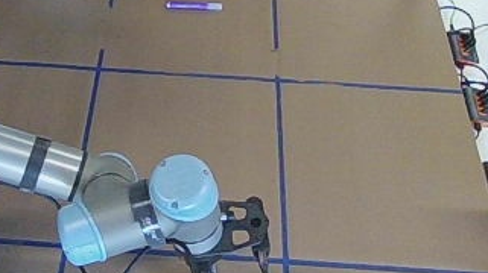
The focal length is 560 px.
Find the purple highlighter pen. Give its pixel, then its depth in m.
(172, 3), 1.365 m
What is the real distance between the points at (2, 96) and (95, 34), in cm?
25.6
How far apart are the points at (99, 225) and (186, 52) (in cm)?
68.6
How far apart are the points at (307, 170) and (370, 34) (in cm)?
40.5
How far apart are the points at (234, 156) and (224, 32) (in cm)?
32.8
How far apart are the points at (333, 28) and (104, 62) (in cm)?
54.6
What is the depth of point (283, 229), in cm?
104.1
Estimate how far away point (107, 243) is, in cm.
65.2
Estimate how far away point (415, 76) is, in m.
1.244
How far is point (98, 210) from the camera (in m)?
0.658
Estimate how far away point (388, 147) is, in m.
1.145
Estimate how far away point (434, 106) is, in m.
1.195
